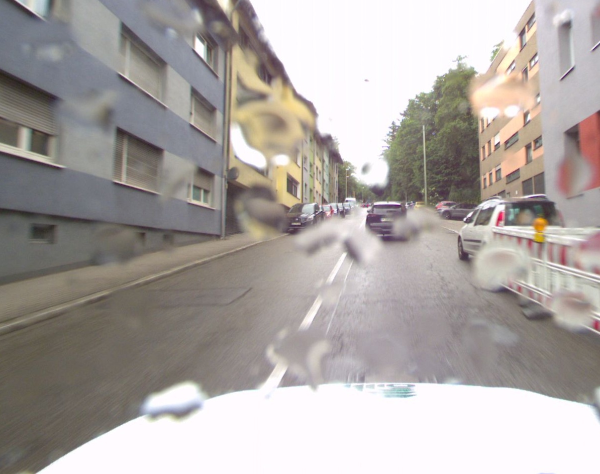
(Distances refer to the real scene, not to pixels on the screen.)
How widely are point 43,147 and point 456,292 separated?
9.16 m

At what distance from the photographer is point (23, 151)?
1027cm

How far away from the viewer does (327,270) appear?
36.6 ft

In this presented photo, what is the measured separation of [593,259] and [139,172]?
505 inches

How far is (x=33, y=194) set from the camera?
10272mm

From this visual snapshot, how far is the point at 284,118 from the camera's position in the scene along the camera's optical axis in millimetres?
35083

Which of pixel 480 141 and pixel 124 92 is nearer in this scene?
pixel 124 92

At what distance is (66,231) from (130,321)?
5.30 m

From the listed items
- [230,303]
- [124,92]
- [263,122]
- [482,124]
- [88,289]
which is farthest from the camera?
[482,124]

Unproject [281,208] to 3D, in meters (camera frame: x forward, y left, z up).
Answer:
(34.99, 1.02, 2.03)

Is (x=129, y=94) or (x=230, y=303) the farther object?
(x=129, y=94)

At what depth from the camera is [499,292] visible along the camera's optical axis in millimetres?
7307

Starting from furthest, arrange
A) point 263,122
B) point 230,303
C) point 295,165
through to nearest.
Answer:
point 295,165
point 263,122
point 230,303

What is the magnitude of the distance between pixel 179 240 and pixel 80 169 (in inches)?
238

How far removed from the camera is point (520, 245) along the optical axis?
6967 millimetres

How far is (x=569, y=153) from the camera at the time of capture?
1205 cm

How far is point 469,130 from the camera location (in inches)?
2032

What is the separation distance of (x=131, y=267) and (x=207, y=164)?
338 inches

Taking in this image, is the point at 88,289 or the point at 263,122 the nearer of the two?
the point at 88,289

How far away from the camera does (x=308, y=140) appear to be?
48.2 meters

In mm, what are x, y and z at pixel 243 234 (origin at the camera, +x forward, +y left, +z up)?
(24739, 2557, 151)

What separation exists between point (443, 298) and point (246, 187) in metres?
19.8

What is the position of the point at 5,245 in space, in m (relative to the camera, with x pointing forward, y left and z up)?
(9.71, 5.19, -0.09)
